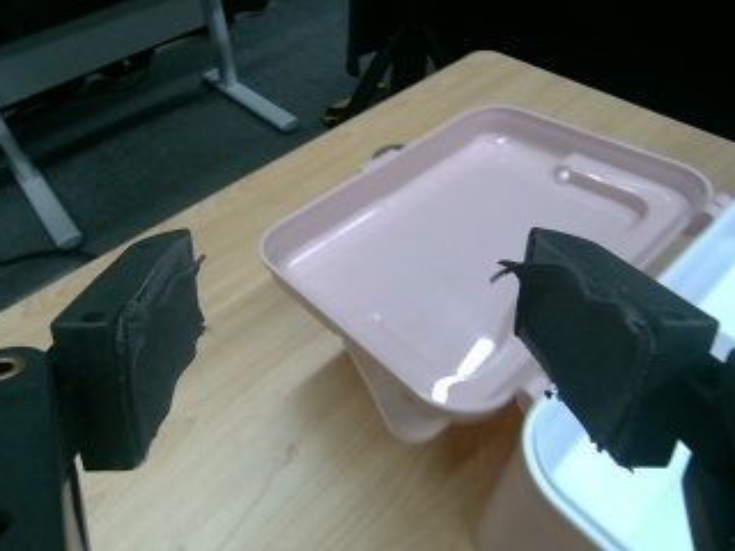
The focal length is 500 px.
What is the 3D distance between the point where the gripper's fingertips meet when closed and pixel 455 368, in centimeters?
14.7

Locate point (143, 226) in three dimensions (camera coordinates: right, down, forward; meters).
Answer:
(-0.649, -0.143, 1.394)

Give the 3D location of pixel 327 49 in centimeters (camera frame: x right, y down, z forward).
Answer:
(-17.1, -95.0, 208.2)

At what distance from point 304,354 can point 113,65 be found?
2.02m

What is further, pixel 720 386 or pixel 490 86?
pixel 490 86

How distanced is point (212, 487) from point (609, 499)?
8.27 inches

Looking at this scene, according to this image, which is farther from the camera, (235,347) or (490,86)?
(490,86)

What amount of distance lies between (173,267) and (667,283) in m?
0.22

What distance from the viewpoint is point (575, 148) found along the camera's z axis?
1.099 ft

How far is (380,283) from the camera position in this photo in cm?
27.8

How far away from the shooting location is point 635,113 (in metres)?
0.55

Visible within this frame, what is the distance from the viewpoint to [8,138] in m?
1.35

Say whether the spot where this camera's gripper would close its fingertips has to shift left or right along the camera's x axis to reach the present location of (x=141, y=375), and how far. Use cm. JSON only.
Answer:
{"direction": "left", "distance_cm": 3.1}

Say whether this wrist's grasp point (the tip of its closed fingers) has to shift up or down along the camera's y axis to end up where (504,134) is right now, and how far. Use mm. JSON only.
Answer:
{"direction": "up", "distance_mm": 95}

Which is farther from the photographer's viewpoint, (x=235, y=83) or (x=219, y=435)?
(x=235, y=83)

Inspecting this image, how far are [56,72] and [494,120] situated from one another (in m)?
1.54

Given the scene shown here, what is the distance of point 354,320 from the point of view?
0.818 feet

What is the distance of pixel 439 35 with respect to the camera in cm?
142.3

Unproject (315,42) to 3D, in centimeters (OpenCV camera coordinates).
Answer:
(-22.5, -100.1, 212.5)

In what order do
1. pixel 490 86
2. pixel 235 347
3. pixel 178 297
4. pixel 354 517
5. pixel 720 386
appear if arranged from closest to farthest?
pixel 720 386 < pixel 178 297 < pixel 354 517 < pixel 235 347 < pixel 490 86

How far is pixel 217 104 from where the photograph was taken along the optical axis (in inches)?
71.09

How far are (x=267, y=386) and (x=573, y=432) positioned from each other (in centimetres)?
19.6

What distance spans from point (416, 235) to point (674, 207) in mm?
141

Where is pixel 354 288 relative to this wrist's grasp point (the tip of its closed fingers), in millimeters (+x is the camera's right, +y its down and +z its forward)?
(-3, 12, 169)

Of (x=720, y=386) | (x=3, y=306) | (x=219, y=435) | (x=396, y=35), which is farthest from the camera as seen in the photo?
(x=396, y=35)

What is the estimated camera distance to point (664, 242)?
0.27 m

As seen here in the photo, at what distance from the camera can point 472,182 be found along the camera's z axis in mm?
335
